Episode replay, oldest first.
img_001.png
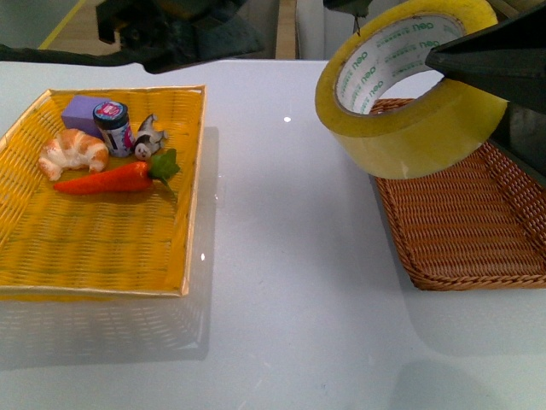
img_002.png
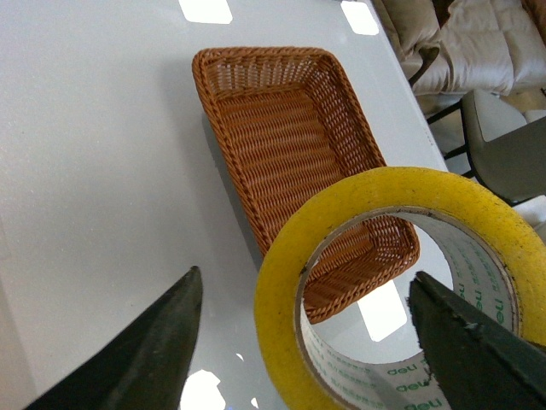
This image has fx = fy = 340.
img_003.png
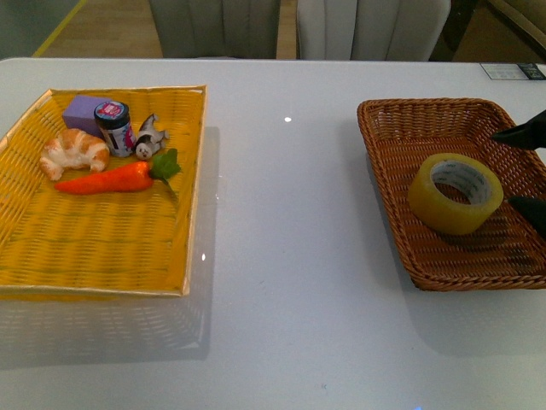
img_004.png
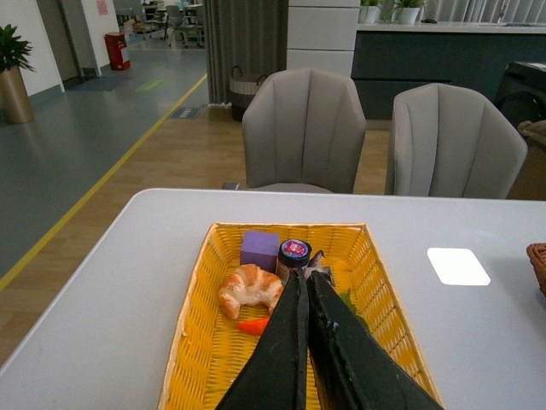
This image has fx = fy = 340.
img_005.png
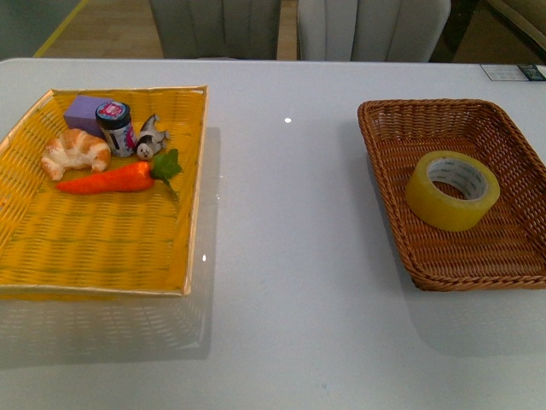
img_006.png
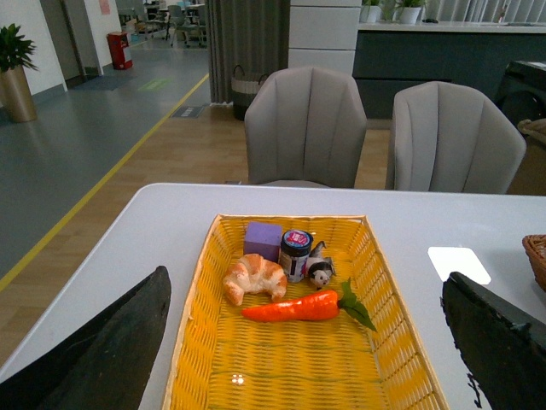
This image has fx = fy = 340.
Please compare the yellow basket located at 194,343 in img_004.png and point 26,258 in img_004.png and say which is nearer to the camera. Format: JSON {"answer": "yellow basket located at 194,343 in img_004.png"}
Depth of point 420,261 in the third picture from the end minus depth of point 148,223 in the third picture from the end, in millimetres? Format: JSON {"answer_mm": -102}
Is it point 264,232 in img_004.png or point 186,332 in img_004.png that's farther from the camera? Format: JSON {"answer": "point 264,232 in img_004.png"}
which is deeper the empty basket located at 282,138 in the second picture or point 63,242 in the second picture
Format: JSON {"answer": "empty basket located at 282,138 in the second picture"}
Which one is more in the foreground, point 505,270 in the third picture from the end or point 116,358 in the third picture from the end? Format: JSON {"answer": "point 116,358 in the third picture from the end"}
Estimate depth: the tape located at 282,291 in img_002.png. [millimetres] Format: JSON {"answer_mm": 115}
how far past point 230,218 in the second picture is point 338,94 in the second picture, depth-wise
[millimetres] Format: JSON {"answer_mm": 87}
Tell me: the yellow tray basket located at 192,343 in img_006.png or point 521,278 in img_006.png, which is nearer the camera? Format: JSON {"answer": "yellow tray basket located at 192,343 in img_006.png"}
